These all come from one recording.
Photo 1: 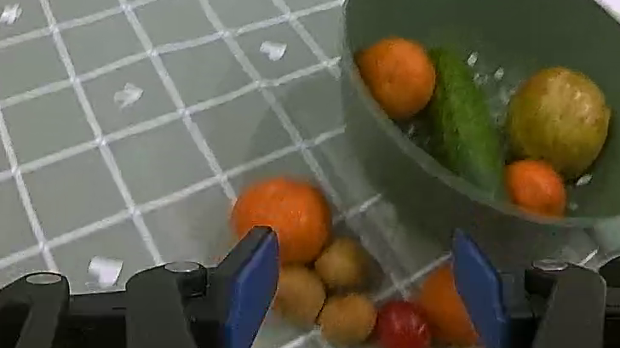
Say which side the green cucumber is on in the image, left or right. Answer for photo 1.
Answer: right
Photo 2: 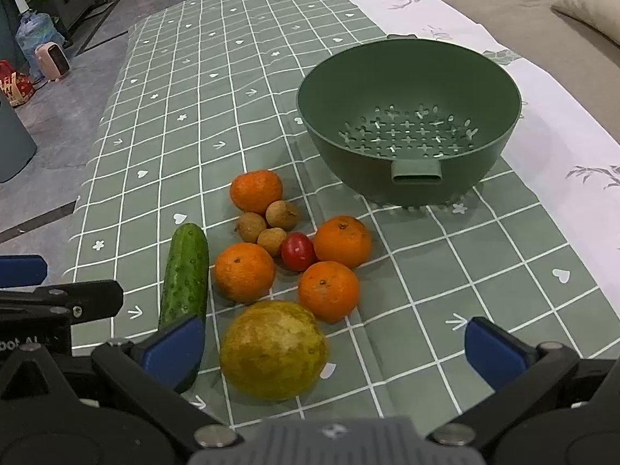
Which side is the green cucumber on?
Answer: left
